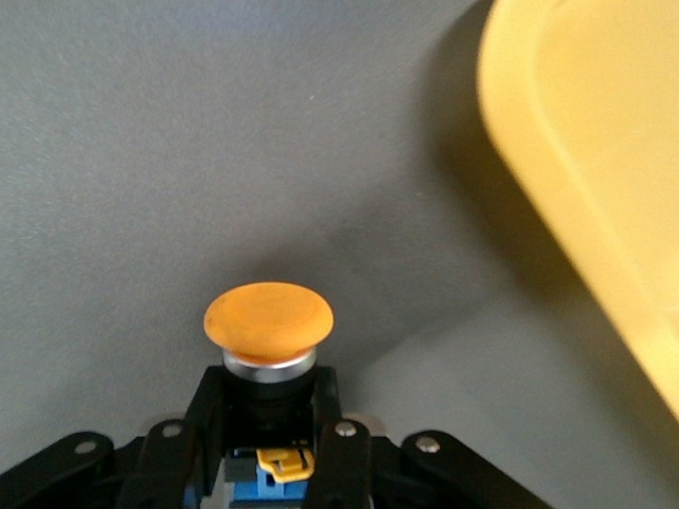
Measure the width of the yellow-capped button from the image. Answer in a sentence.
I'd put it at 1.5 in.

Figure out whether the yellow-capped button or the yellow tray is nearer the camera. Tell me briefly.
The yellow-capped button, by the look of it.

